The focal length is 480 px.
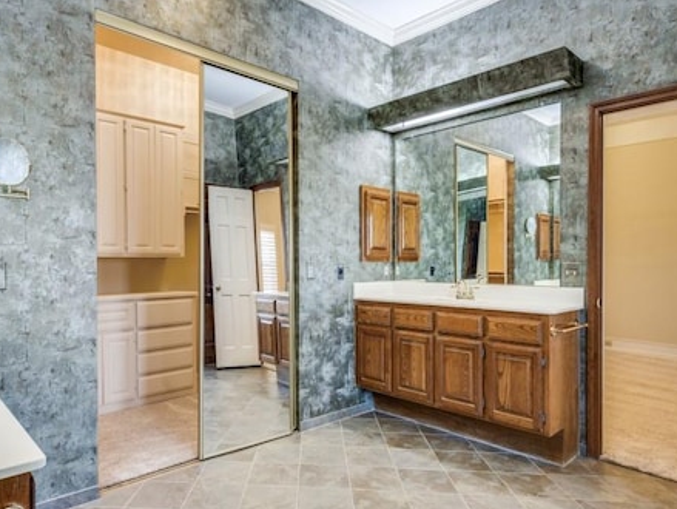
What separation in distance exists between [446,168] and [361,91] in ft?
3.09

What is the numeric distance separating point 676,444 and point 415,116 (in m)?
2.85

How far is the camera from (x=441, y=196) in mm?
4122

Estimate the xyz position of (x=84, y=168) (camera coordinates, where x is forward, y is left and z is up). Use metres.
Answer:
(2.32, 1.31, 0.44)

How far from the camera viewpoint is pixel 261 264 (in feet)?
11.5

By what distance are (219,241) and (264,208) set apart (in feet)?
1.37

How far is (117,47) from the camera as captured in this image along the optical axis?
2.83 metres

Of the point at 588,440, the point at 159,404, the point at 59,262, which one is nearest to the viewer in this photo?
the point at 59,262

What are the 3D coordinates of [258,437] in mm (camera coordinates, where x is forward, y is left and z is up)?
(3228, 566, -1274)

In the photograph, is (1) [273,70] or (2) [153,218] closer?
(1) [273,70]

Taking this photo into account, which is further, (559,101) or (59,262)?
(559,101)

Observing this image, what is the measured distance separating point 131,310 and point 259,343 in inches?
47.3

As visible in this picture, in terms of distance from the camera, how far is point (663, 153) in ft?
20.2

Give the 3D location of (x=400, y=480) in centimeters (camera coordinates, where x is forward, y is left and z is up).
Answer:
(271, -34, -128)

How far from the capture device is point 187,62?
2950mm

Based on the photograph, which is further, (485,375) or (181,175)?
(181,175)

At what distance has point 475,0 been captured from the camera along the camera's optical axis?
3740 mm

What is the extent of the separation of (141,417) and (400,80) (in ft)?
11.7

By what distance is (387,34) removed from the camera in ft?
13.8

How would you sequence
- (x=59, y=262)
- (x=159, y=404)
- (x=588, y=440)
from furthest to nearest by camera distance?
(x=159, y=404)
(x=588, y=440)
(x=59, y=262)

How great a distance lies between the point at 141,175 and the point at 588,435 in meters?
3.80

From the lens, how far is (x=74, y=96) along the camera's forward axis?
2286mm

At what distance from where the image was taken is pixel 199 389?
290 cm
